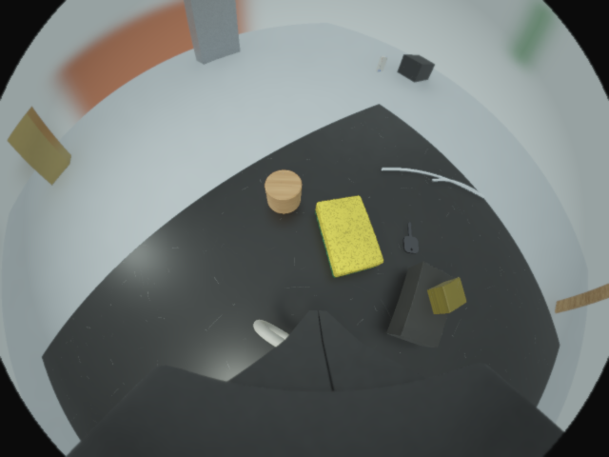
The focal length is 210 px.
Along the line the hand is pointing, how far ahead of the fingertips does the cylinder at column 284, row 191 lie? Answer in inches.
4.7 in
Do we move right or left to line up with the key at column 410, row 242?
right
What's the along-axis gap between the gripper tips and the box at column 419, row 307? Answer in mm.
67 mm
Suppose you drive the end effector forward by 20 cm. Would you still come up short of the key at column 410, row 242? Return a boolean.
false
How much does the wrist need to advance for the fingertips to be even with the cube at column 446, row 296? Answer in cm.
4.3 cm
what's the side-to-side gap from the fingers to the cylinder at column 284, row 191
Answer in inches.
left 1.4 in
